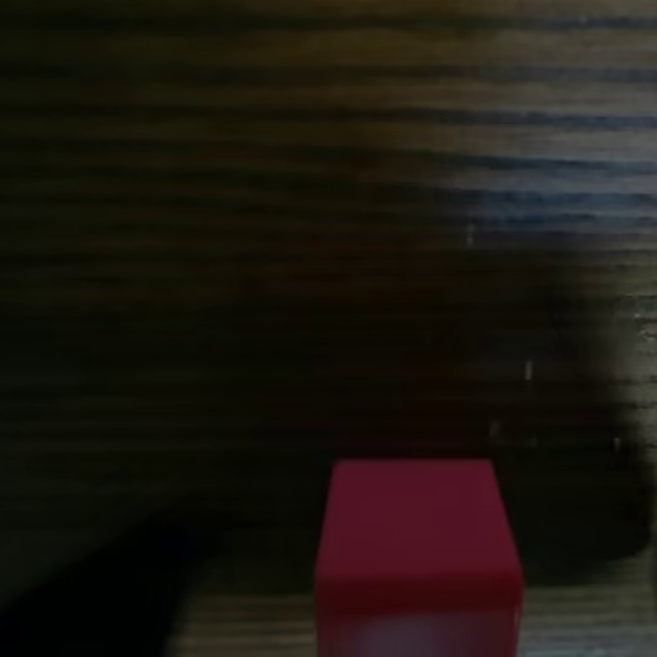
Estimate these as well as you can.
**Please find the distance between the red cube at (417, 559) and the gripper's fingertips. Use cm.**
2.3 centimeters

